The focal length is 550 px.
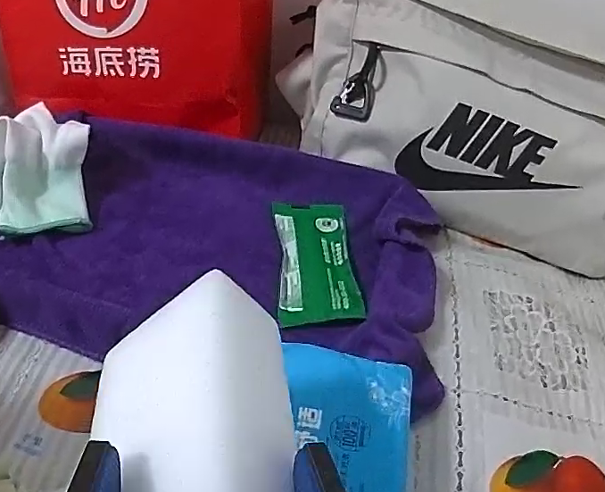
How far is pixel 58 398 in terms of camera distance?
27.1 centimetres

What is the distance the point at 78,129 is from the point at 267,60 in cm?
20.5

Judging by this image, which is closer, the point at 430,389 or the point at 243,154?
the point at 430,389

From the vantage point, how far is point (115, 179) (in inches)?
17.06

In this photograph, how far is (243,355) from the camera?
0.414 ft

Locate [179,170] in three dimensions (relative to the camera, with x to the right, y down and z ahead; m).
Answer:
(-0.101, -0.064, 0.450)

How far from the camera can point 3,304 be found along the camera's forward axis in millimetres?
295

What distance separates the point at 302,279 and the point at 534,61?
0.250 m

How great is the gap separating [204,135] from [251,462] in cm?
37.0

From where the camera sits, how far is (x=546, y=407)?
12.01 inches

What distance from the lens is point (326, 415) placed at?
0.214 metres

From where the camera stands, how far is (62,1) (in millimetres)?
397

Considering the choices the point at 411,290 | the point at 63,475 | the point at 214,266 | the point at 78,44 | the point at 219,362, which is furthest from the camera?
the point at 78,44

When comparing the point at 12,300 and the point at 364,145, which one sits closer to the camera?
the point at 12,300

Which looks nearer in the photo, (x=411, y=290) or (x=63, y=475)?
(x=63, y=475)

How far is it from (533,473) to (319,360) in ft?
0.474

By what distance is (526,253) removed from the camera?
42.7cm

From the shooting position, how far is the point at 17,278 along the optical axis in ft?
0.946

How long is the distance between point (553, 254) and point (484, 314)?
104 millimetres

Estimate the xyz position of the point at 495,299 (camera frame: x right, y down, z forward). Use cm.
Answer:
(13.9, 3.5, 37.7)

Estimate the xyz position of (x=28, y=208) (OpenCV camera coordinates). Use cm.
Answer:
(-19.6, -3.1, 36.2)

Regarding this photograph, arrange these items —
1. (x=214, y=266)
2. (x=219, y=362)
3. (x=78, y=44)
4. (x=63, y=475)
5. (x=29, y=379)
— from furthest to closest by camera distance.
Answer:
(x=78, y=44)
(x=214, y=266)
(x=29, y=379)
(x=63, y=475)
(x=219, y=362)

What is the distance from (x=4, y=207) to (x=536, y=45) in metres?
0.421
